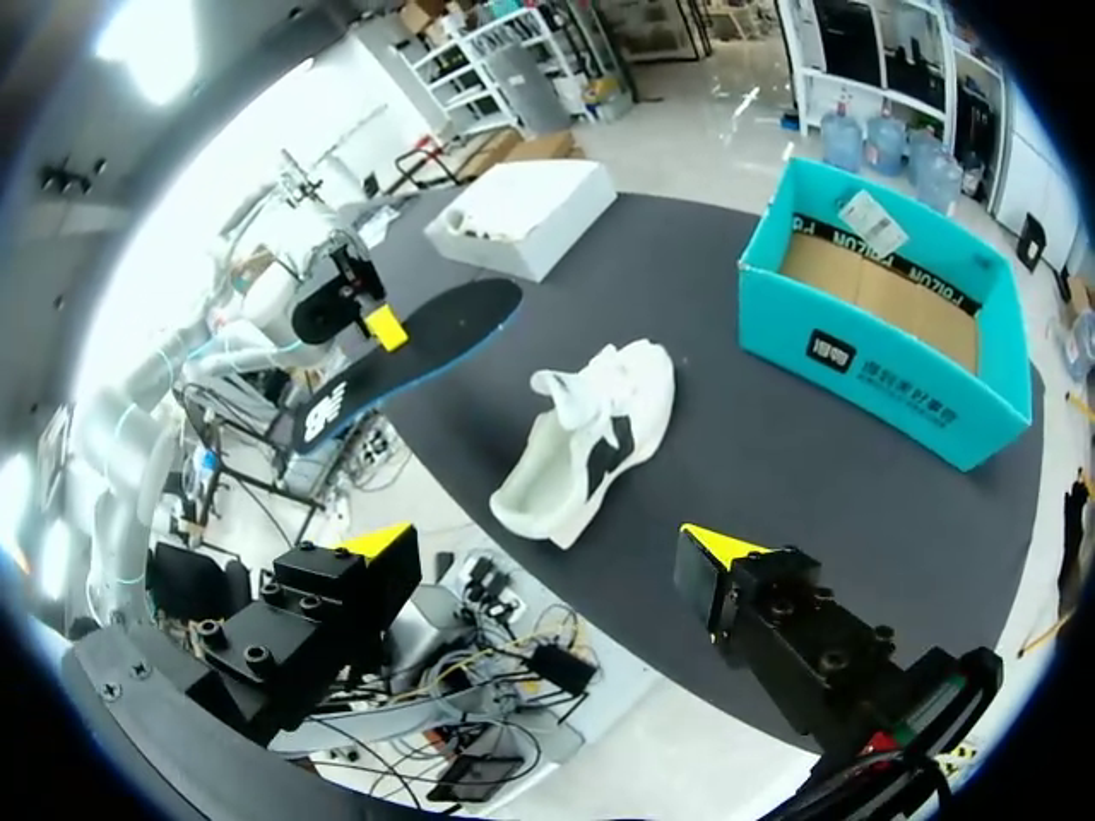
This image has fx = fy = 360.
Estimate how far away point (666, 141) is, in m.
2.140
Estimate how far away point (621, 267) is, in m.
0.601
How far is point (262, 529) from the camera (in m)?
2.065
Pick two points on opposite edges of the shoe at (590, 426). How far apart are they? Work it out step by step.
True size ≈ 24.3 cm
Edge pixels: (552, 540), (617, 349)
Size in the image = √((617 − 552)² + (540 − 349)²) = 202 px
